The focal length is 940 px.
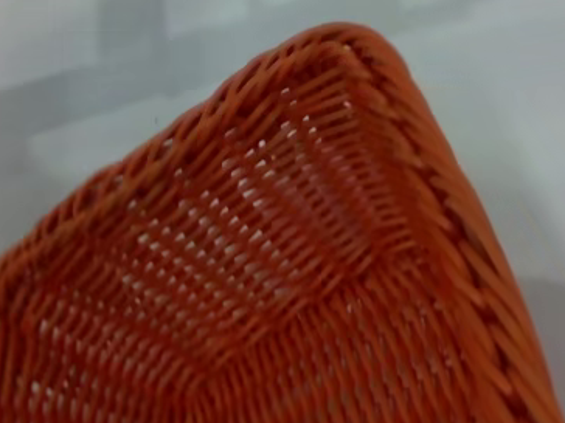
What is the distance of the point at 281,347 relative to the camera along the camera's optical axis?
44.0 cm

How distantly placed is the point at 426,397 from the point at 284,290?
3.64 inches

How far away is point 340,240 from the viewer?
44.6 cm

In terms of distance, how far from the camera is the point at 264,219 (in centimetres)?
43.5

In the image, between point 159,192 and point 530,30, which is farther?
point 530,30

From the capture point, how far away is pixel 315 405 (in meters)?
0.408

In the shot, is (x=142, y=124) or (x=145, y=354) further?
(x=142, y=124)

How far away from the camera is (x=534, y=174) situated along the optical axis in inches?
18.18

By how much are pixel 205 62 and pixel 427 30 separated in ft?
0.475

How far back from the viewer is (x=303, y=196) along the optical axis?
0.433 meters

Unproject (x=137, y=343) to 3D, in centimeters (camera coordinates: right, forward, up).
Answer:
(-6.5, 43.2, -5.9)

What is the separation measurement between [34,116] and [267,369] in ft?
0.891

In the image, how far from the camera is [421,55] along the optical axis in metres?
0.553

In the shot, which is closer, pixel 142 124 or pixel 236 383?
pixel 236 383

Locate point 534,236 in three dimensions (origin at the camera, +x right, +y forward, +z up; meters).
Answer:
(0.118, 0.435, -0.012)

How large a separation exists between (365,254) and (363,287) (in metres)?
0.016

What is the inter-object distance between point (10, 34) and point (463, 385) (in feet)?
1.517

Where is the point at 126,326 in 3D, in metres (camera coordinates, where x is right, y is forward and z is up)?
(-0.070, 0.430, -0.051)

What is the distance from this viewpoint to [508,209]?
0.450 m

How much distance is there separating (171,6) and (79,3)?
0.081 meters

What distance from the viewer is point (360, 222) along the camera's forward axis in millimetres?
439
